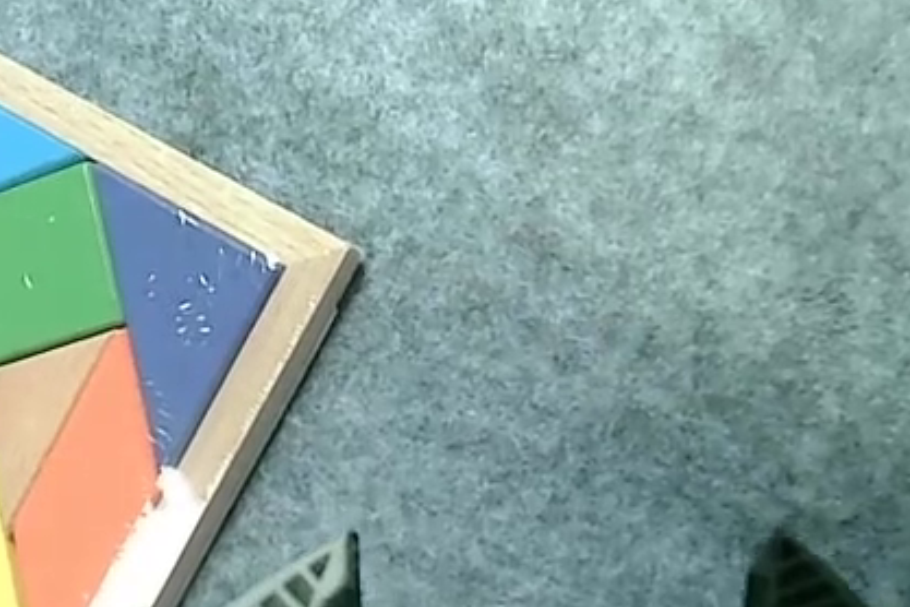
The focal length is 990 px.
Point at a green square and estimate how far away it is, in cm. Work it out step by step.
Location: (31, 254)
Edges: (15, 188), (51, 347)
Apparent size = sqrt((51 - 15)^2 + (347 - 188)^2) = 163 px
True size ≈ 3.7 cm
Distance from the camera = focal length * true size / apparent size = 990 * 3.7 / 163 = 22.5 cm
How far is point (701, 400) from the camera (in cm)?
18.7
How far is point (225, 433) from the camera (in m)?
0.207
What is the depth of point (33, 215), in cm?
22.0
